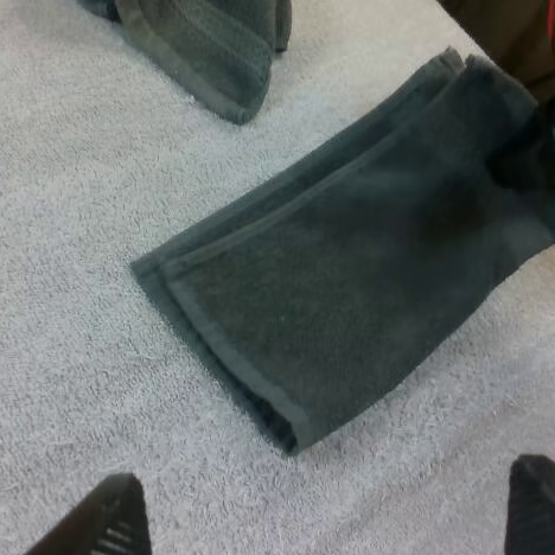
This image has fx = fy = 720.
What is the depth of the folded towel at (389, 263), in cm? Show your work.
Actual size ≈ 14.8 cm
Opposite edges: (309, 154), (444, 338)
Size in pixels = √((444 − 309)² + (338 − 154)²) = 228 px
Depth = focal length × actual size / size in pixels = 720 × 14.8 / 228 = 46.7 cm
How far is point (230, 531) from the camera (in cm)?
35.1
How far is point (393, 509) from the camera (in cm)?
39.2
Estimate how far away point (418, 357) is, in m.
0.445
